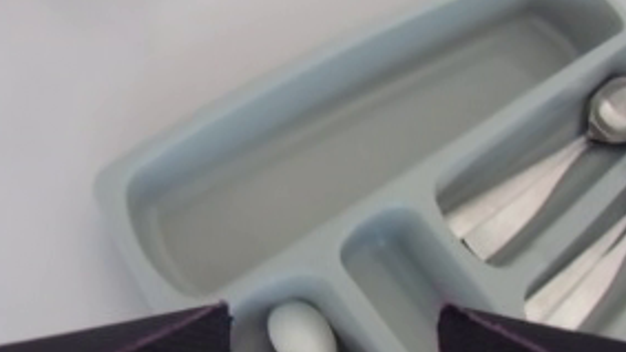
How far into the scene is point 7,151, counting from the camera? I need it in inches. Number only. 10.2
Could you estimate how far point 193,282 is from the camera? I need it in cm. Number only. 23.5
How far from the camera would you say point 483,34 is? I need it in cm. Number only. 33.7
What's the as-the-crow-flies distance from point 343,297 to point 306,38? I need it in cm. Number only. 18.6
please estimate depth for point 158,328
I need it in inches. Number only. 3.3
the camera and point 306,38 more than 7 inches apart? yes
